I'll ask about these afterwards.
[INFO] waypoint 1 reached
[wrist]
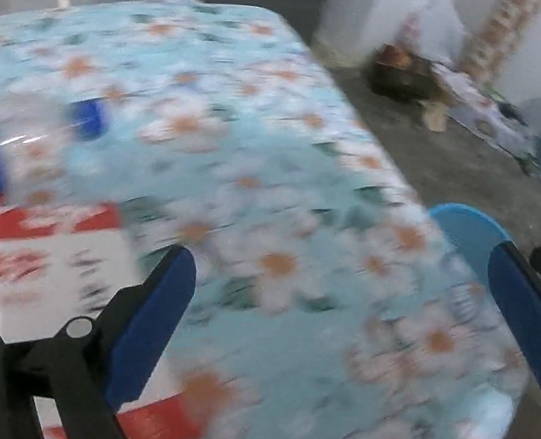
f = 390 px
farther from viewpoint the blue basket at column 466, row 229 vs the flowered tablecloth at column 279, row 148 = the blue basket
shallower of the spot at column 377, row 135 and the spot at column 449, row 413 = the spot at column 449, row 413
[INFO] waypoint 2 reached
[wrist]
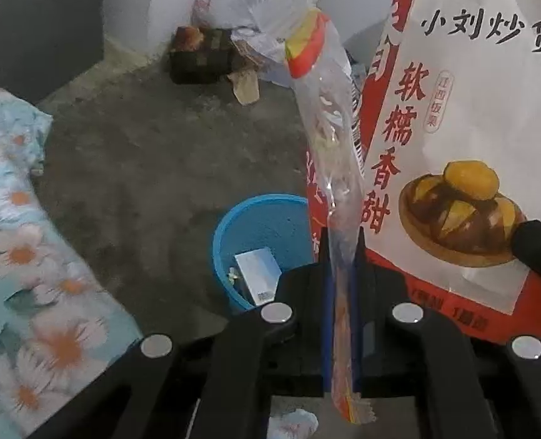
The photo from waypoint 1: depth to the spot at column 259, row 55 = 42cm
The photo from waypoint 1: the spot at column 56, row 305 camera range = 19cm
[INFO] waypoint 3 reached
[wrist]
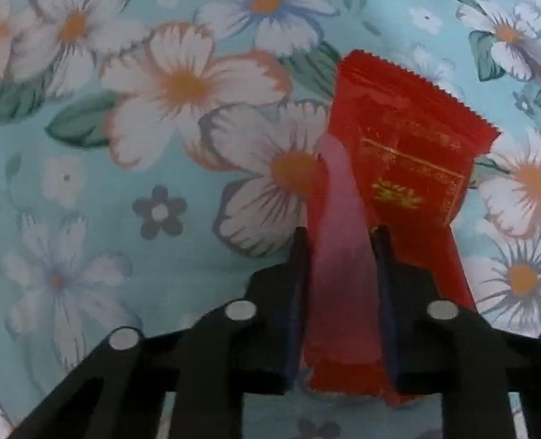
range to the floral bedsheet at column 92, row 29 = 14cm
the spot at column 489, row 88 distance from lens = 16cm
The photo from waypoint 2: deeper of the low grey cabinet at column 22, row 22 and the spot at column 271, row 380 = the low grey cabinet at column 22, row 22
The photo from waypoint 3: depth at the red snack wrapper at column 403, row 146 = 11cm
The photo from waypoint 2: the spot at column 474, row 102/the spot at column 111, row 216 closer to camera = the spot at column 474, row 102
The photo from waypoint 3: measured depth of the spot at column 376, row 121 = 11cm
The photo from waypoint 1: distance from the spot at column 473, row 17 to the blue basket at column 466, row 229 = 115cm
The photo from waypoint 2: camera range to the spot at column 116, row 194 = 90cm
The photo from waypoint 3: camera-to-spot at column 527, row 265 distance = 13cm
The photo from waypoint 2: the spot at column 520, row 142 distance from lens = 14cm
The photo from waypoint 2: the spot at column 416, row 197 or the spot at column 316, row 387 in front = the spot at column 316, row 387
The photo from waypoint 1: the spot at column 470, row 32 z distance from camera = 135cm
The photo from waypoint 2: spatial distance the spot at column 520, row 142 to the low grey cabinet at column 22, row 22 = 111cm
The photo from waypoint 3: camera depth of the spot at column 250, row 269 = 12cm
